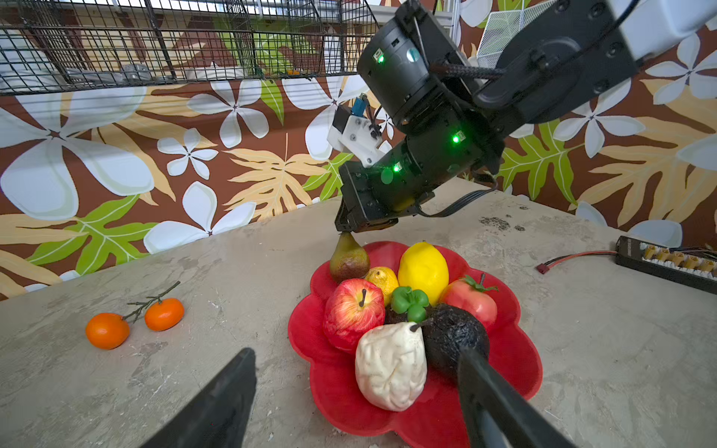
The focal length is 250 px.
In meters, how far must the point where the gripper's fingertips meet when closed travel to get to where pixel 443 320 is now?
0.16

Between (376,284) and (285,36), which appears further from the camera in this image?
(285,36)

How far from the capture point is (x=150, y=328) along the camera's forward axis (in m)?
0.33

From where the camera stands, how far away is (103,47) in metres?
0.39

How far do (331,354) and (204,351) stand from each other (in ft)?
0.54

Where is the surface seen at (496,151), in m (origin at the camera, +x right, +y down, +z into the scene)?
(0.109, -0.051, 0.196)

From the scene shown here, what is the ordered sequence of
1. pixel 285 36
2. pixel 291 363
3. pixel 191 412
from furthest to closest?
1. pixel 285 36
2. pixel 291 363
3. pixel 191 412

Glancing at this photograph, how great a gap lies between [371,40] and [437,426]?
0.29m

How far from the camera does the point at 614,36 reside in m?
0.13

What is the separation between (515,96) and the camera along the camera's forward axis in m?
0.15

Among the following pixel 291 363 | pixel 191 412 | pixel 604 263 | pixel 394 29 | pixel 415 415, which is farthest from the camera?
pixel 604 263

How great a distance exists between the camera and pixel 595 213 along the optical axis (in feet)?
1.87

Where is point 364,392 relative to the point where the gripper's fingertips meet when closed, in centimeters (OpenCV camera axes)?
(0.7, 9.0, 12.7)

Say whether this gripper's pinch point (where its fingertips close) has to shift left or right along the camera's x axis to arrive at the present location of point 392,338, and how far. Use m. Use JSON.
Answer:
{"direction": "right", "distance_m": 0.031}

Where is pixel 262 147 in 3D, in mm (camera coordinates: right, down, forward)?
(-216, -158, 576)

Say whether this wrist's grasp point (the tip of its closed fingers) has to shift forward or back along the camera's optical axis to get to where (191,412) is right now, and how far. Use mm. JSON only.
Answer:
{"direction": "back", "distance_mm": 30}

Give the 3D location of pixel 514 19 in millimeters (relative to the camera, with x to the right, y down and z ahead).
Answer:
(362, -434, 576)

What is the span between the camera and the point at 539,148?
2.047 ft

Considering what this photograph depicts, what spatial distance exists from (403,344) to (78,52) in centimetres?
58.8

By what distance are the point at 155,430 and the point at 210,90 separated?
0.50 m

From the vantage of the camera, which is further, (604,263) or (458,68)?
(604,263)

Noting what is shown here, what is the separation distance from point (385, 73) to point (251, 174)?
0.47m

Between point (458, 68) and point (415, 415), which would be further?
point (415, 415)

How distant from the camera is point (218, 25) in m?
0.46

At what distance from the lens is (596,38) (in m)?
0.13

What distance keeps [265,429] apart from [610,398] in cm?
33.4

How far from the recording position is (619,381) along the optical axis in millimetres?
255
